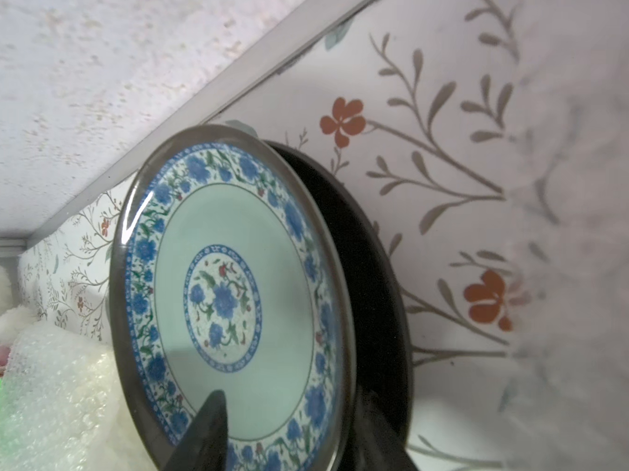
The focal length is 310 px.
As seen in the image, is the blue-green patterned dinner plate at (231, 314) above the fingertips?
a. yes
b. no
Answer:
a.
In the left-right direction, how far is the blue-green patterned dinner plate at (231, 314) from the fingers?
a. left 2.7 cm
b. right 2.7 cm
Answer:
a.
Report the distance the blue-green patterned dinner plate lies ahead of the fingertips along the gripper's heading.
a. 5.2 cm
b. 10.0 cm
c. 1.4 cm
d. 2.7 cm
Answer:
a.
